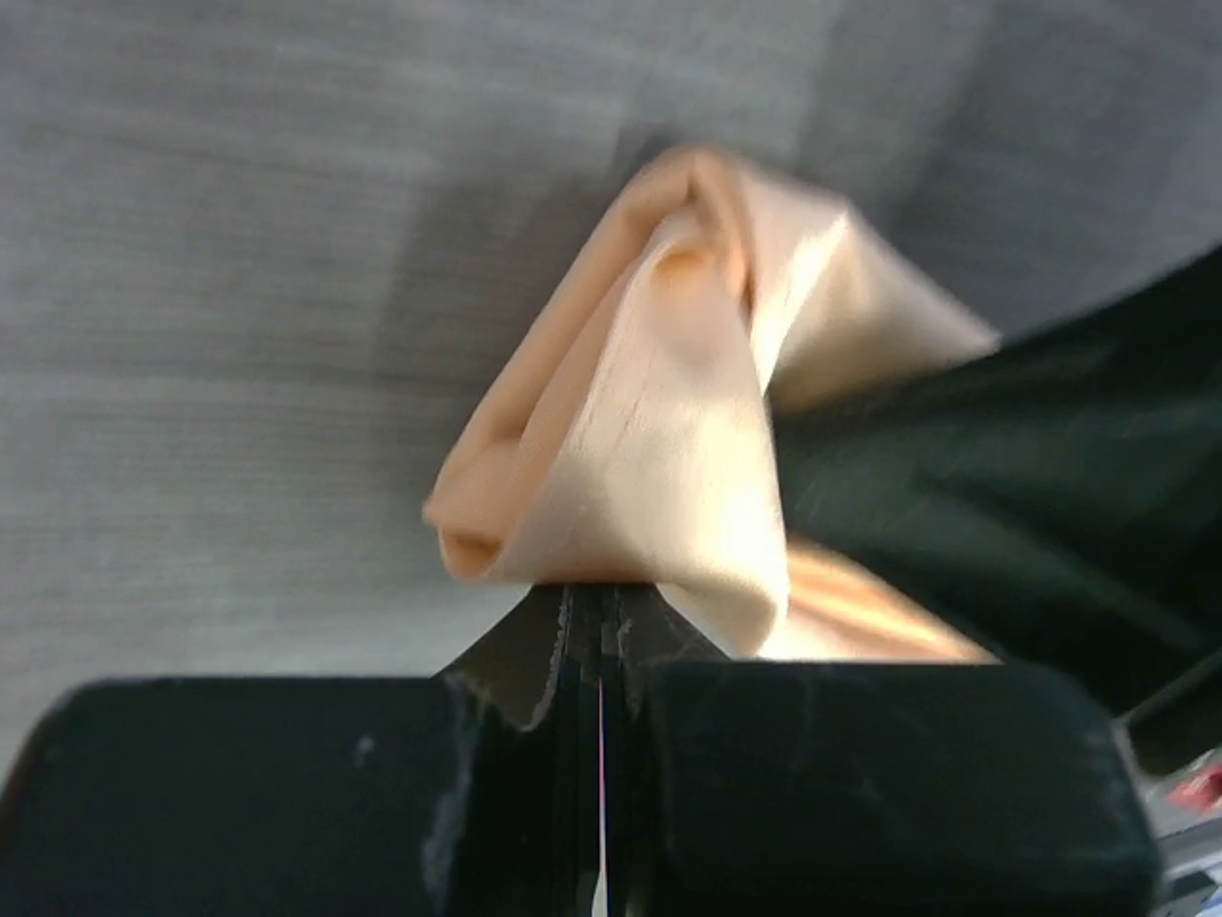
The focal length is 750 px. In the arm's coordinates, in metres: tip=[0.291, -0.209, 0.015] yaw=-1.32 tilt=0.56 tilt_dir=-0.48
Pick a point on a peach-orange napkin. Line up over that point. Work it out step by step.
Peach-orange napkin: at (728, 287)
Where the gripper would land: (587, 542)
Offset right in the image ≈ 0.016 m
Offset up in the image ≈ 0.056 m
Image right, in the arm's axes = (cos(yaw), sin(yaw)) = (cos(-1.32), sin(-1.32)) = (0.248, -0.969)
Image up, in the arm's axes = (-sin(yaw), cos(yaw)) = (0.969, 0.248)
Move = offset right × image right + offset up × image up = 0.016 × (0.248, -0.969) + 0.056 × (0.969, 0.248) = (0.058, -0.002) m
Target = tip + move = (0.291, -0.209) + (0.058, -0.002) = (0.349, -0.211) m
Distance to move = √(0.058² + (-0.002)²) = 0.058 m
Already lined up (within 0.02 m)? 0.058 ≥ 0.02, so no
